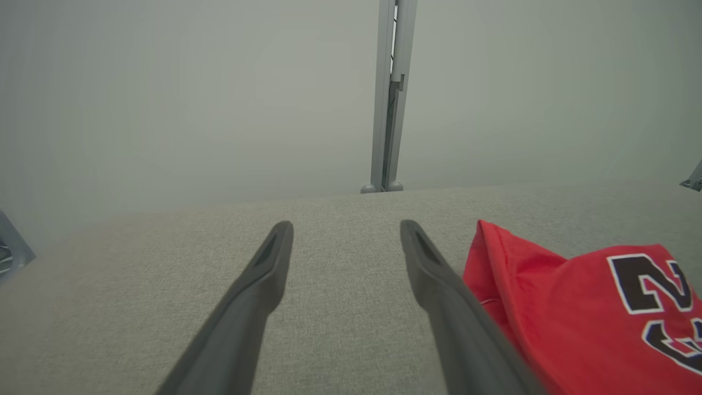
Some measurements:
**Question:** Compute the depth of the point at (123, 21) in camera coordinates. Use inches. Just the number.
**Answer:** 18.8

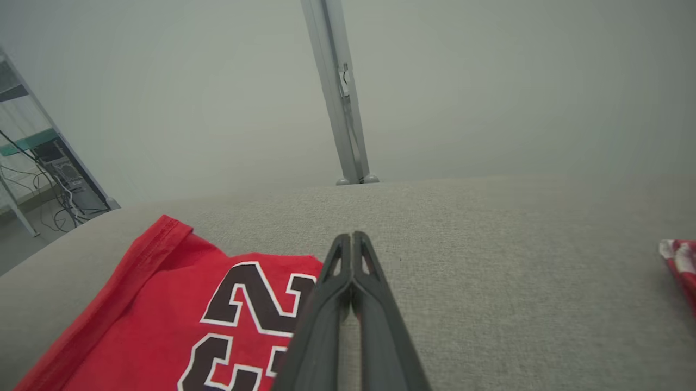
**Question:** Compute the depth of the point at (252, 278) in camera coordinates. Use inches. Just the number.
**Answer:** 7.2

